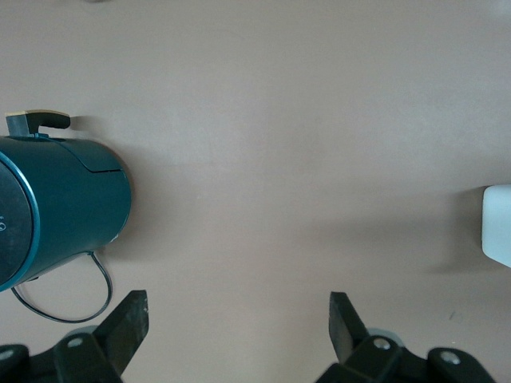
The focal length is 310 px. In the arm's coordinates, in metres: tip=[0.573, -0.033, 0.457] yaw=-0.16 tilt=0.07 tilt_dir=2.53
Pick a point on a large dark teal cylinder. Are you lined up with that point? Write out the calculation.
Large dark teal cylinder: at (66, 195)
Where the gripper would land: (266, 211)
Offset right in the image ≈ -0.282 m
Offset up in the image ≈ 0.051 m
Image right, in the arm's axes = (cos(yaw), sin(yaw)) = (cos(-0.16), sin(-0.16)) = (0.987, -0.159)
Image up, in the arm's axes = (-sin(yaw), cos(yaw)) = (0.159, 0.987)
Move = offset right × image right + offset up × image up = -0.282 × (0.987, -0.159) + 0.051 × (0.159, 0.987) = (-0.270, 0.095) m
Goal = tip + move = (0.573, -0.033) + (-0.270, 0.095) = (0.303, 0.062) m
Length of the move = √((-0.270)² + 0.095²) = 0.286 m
Lined up (within 0.02 m)? 0.286 ≥ 0.02, so no
